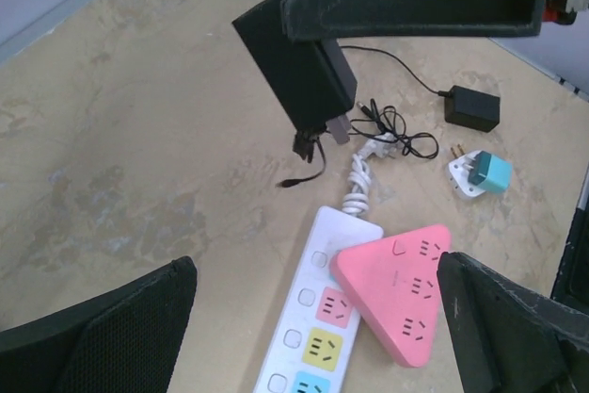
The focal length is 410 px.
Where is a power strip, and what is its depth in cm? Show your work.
Pixel: (304, 368)
Opposite edges: (283, 309), (355, 335)
Span in the image = sqrt((355 - 283)^2 + (335 - 309)^2) = 77 px
Actual span ≈ 7.7 cm
Distance = focal length * actual span / span in the image = 410 * 7.7 / 77 = 41.0 cm
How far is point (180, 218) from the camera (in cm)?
44.0
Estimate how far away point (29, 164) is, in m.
0.425
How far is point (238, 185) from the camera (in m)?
0.471
